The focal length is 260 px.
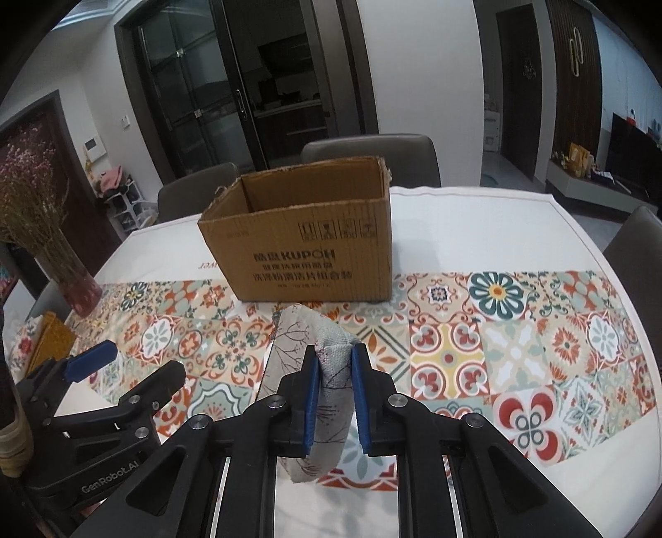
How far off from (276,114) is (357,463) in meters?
3.59

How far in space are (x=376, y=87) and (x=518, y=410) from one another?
1.36m

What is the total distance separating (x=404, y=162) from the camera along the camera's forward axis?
585mm

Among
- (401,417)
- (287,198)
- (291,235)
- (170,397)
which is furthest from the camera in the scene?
(287,198)

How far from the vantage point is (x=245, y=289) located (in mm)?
355

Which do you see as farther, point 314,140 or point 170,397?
point 314,140

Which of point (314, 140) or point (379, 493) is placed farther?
point (314, 140)

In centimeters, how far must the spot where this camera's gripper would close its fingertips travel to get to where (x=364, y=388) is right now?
4.8

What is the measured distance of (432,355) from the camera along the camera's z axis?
27.1 cm

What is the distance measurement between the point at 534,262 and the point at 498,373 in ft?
0.75

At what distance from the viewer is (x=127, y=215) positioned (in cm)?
146.4

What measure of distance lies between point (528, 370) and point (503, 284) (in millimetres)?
139

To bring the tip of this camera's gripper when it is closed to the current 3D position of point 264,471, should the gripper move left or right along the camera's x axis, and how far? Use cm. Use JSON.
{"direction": "left", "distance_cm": 1.8}

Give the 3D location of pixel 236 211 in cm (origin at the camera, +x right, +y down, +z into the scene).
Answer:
(-15.4, -11.4, 36.5)

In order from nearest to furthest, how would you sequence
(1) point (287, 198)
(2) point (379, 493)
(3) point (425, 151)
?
1. (2) point (379, 493)
2. (1) point (287, 198)
3. (3) point (425, 151)

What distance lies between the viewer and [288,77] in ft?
8.54

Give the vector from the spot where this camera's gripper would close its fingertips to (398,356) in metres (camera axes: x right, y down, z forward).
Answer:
(0.072, 0.045, 0.151)

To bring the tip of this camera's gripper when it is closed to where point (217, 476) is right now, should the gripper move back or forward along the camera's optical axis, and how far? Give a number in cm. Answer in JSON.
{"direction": "back", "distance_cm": 7.6}

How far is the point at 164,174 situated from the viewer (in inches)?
57.57

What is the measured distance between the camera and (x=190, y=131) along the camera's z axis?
4.289ft

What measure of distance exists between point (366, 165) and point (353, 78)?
1.19m

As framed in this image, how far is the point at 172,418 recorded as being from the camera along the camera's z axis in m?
0.26

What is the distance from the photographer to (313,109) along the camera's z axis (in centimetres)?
266.0

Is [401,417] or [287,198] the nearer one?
[401,417]

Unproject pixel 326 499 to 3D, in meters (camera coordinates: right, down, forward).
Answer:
(-0.008, 0.205, 0.180)

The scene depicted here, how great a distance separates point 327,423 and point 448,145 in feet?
4.76

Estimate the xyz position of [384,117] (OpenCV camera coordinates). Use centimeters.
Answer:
(25.7, -86.4, 109.1)
